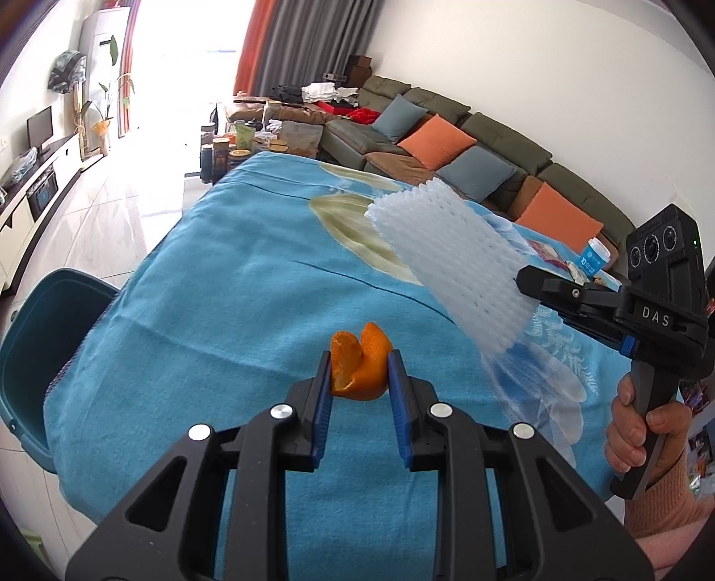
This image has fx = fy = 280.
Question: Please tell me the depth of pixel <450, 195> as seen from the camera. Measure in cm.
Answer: Pixel <450, 195> sits about 17.4 centimeters away.

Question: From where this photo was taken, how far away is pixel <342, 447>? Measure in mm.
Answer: Maybe 129 millimeters.

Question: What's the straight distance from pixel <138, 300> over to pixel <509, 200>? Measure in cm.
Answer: ~177.6 centimeters

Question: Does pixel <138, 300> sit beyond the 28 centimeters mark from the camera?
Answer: No.

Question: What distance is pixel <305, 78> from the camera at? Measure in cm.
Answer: Estimated at 272.3 centimeters.

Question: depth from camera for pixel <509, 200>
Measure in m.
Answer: Close to 1.456 meters.

